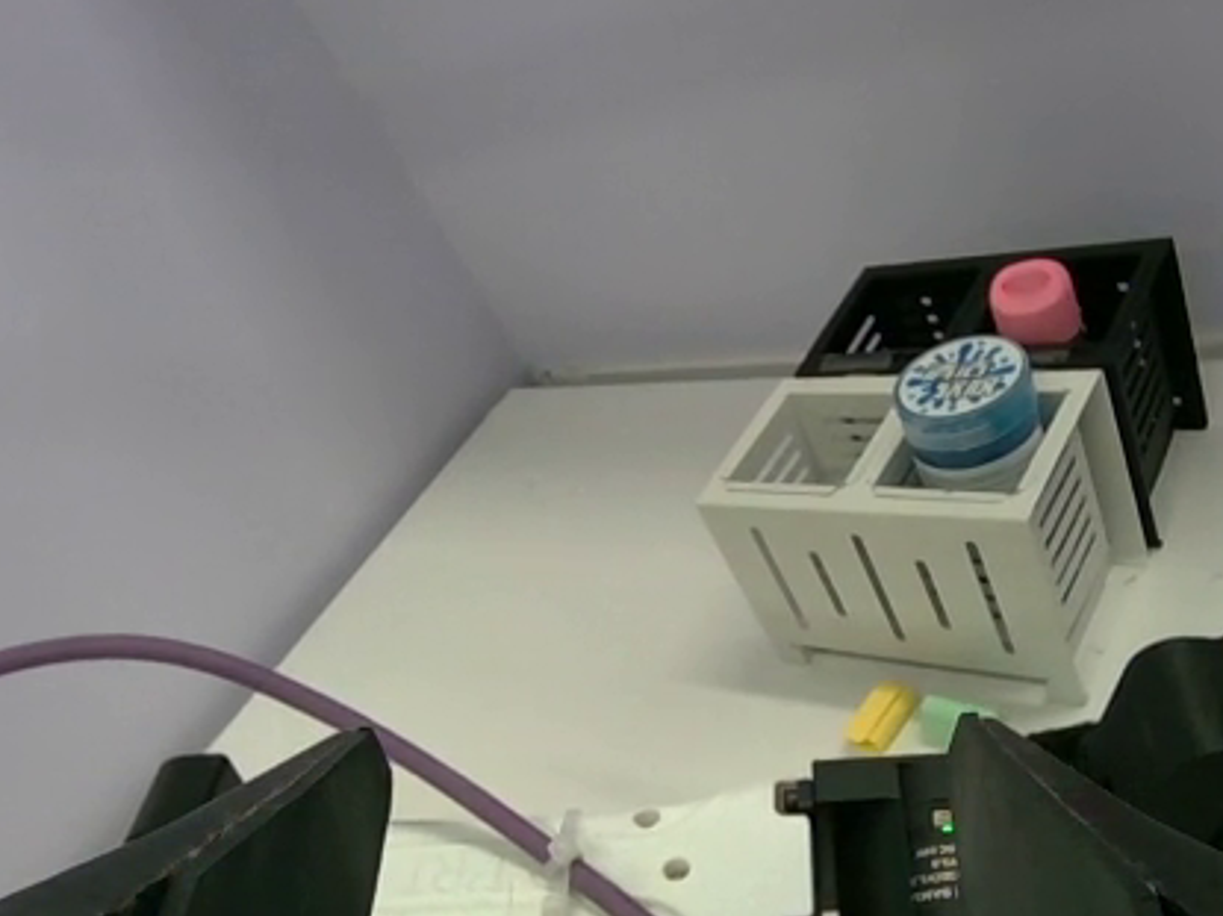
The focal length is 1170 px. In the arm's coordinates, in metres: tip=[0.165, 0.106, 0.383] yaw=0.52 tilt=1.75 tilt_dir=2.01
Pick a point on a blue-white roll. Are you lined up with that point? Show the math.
Blue-white roll: pixel (968, 393)
Where the gripper would land if it went straight down: below the picture
Gap right in the picture ≈ 0.051 m
Gap up in the picture ≈ 0.361 m
Picture right, in the arm's axes = (cos(yaw), sin(yaw)) = (cos(0.52), sin(0.52)) = (0.868, 0.497)
Picture up, in the arm's axes = (-sin(yaw), cos(yaw)) = (-0.497, 0.868)
Move = gap right * picture right + gap up * picture up = 0.051 * (0.868, 0.497) + 0.361 * (-0.497, 0.868) = (-0.135, 0.339) m
Target = tip + move = (0.165, 0.106) + (-0.135, 0.339) = (0.030, 0.445) m
Distance to move = sqrt((-0.135)^2 + 0.339^2) = 0.365 m
Lined up (within 0.02 m)? 0.365 >= 0.02, so no
